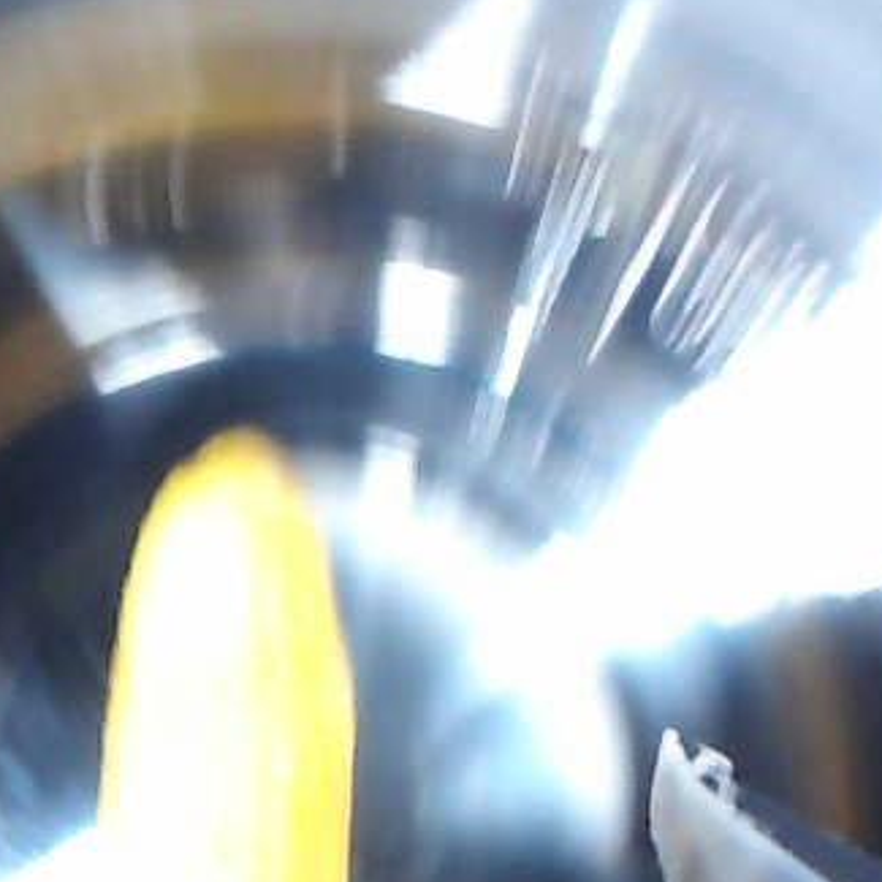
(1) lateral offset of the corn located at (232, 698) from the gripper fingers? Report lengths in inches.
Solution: left by 0.4 inches
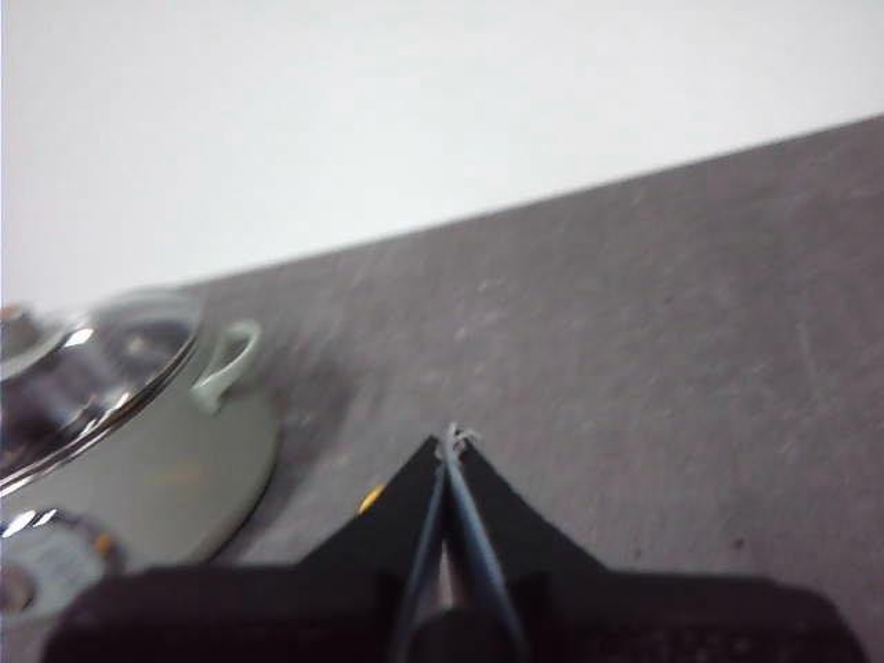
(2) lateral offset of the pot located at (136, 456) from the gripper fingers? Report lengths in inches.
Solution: left by 7.4 inches
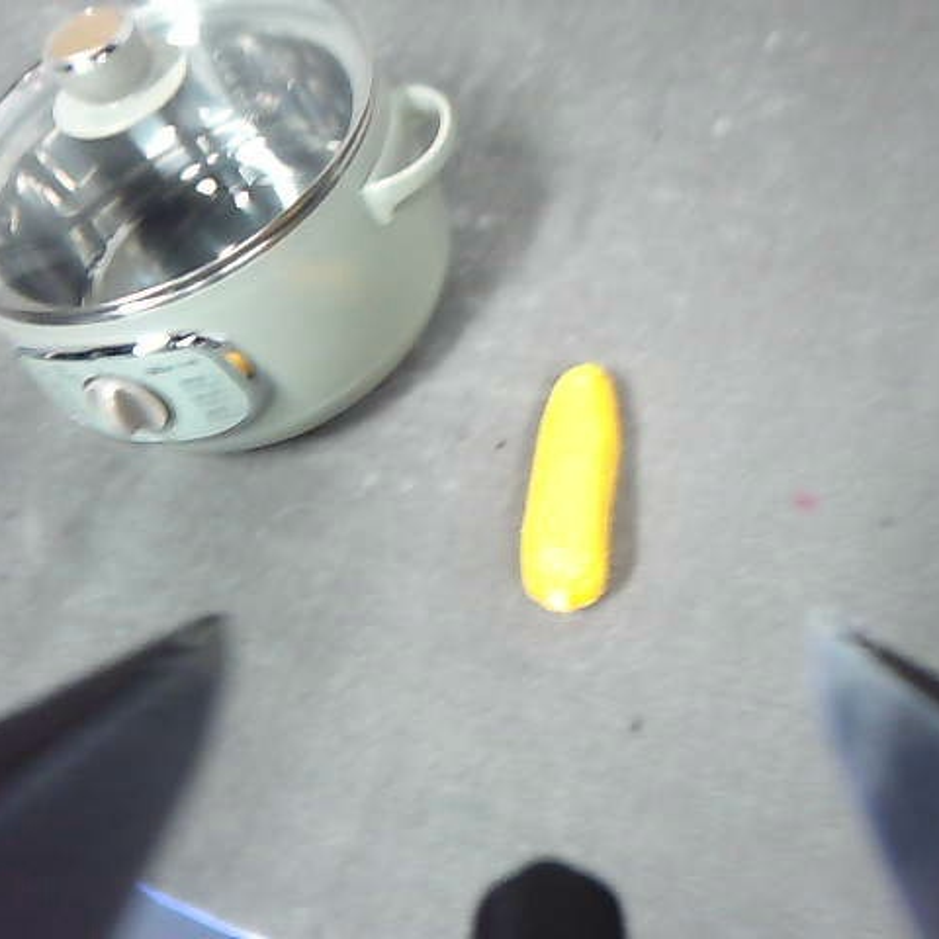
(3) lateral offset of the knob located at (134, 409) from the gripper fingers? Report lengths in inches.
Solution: left by 7.6 inches
